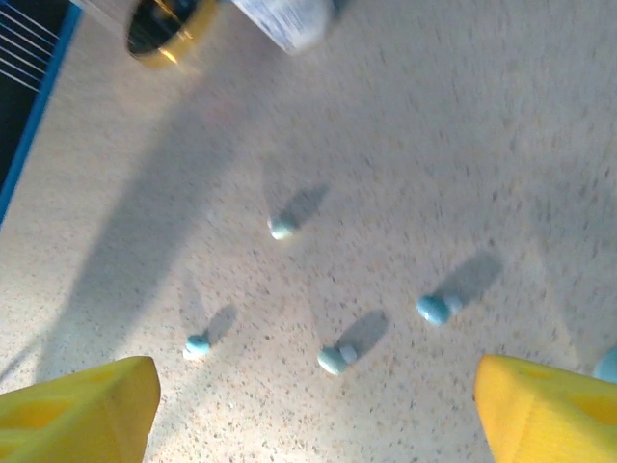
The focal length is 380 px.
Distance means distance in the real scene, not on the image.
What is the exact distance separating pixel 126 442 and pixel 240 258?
0.859 feet

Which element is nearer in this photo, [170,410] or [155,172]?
[170,410]

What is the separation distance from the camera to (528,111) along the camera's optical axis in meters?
0.250

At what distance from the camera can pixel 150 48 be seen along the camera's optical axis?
47.5 centimetres

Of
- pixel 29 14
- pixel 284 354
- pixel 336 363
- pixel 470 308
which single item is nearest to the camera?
pixel 470 308

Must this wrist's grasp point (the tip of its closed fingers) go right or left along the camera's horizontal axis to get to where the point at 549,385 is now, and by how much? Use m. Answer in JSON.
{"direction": "right", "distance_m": 0.045}

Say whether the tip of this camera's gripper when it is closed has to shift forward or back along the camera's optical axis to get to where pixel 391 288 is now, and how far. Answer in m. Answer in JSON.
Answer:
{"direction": "forward", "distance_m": 0.172}

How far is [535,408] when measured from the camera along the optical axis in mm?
69

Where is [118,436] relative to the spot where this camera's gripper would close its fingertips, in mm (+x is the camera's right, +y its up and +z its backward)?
(-41, -6, 17)

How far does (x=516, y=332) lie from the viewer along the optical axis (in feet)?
0.727

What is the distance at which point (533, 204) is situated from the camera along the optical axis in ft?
0.770

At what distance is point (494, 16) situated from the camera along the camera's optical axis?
280 millimetres

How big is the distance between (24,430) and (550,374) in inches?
3.85

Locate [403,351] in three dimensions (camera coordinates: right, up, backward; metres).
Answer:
(0.062, -0.077, -0.251)

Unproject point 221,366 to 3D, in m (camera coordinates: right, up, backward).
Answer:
(-0.075, -0.111, -0.320)

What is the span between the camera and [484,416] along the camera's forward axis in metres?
0.090

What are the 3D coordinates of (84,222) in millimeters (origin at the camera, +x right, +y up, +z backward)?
(-292, 17, -484)

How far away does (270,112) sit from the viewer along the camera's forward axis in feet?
1.212

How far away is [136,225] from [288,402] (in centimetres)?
27.1

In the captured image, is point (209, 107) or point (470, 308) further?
point (209, 107)

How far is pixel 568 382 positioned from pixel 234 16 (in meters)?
0.484

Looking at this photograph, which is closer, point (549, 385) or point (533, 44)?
point (549, 385)

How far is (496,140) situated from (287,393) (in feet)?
0.772

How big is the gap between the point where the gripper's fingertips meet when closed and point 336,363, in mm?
173

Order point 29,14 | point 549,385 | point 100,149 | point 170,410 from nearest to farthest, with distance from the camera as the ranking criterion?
point 549,385 < point 170,410 < point 100,149 < point 29,14

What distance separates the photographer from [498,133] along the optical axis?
256mm

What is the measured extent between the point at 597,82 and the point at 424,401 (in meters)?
0.228
